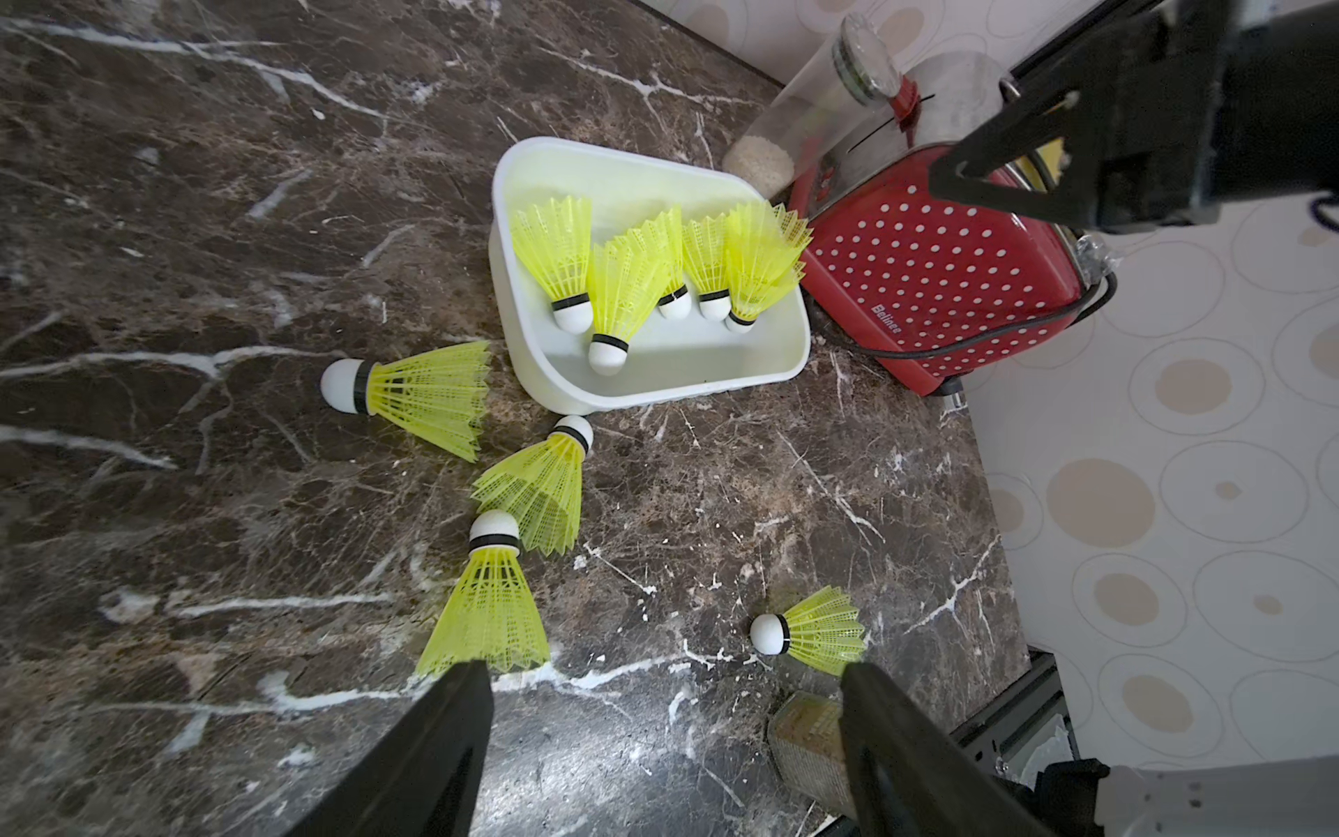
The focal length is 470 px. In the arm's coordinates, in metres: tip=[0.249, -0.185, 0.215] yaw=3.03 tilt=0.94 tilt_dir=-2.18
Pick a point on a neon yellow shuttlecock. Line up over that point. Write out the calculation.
Neon yellow shuttlecock: at (532, 483)
Spot straight below the gripper: (481, 627)
Gap right in the picture: about 0.019 m
Gap up in the picture: about 0.066 m
Picture right, in the arm's axes = (cos(yaw), sin(yaw)) = (cos(3.03), sin(3.03)) = (-0.994, 0.111)
Picture up, in the arm's axes = (-sin(yaw), cos(yaw)) = (-0.111, -0.994)
Move = gap right * picture right + gap up * picture up = 0.019 * (-0.994, 0.111) + 0.066 * (-0.111, -0.994) = (-0.026, -0.063) m
Goal = tip + move = (0.249, -0.185) + (-0.026, -0.063) = (0.223, -0.248) m
Distance to move = sqrt((-0.026)^2 + (-0.063)^2) = 0.068 m
Lined up before the move (within 0.02 m)? 0.068 >= 0.02, so no
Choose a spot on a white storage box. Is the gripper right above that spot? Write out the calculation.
White storage box: at (685, 358)
Spot straight below the gripper: (481, 627)
Gap right in the picture: about 0.154 m
Gap up in the picture: about 0.185 m
Picture right, in the arm's axes = (cos(yaw), sin(yaw)) = (cos(3.03), sin(3.03)) = (-0.994, 0.111)
Picture up, in the arm's axes = (-sin(yaw), cos(yaw)) = (-0.111, -0.994)
Move = gap right * picture right + gap up * picture up = 0.154 * (-0.994, 0.111) + 0.185 * (-0.111, -0.994) = (-0.174, -0.167) m
Goal = tip + move = (0.249, -0.185) + (-0.174, -0.167) = (0.075, -0.352) m
Distance to move = sqrt((-0.174)^2 + (-0.167)^2) = 0.241 m
Lined up (within 0.02 m)? 0.241 >= 0.02, so no
